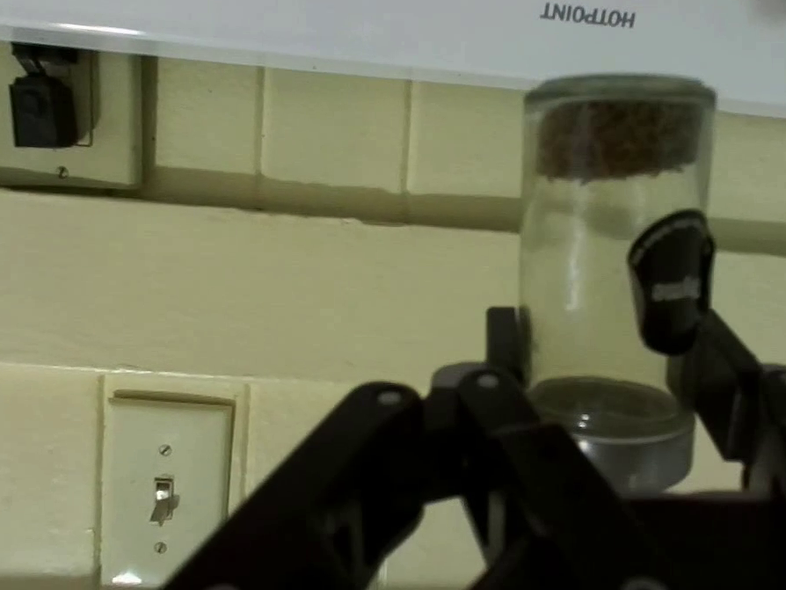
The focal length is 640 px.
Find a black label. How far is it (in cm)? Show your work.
Pixel: (672, 248)
Edges: (665, 217), (686, 350)
Size in pixels = √((686 − 665)² + (350 − 217)²) = 135 px
Actual size ≈ 3.2 cm
Depth = focal length × actual size ÷ size in pixels = 640 × 3.2 ÷ 135 = 15.2 cm
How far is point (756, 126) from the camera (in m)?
0.383
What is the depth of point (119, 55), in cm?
34.6
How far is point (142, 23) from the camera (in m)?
0.303
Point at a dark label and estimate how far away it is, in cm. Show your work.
Pixel: (566, 12)
Edges: (543, 10), (635, 20)
Size in pixels = √((635 − 543)² + (20 − 10)²) = 93 px
Actual size ≈ 4.6 cm
Depth = focal length × actual size ÷ size in pixels = 640 × 4.6 ÷ 93 = 31.7 cm
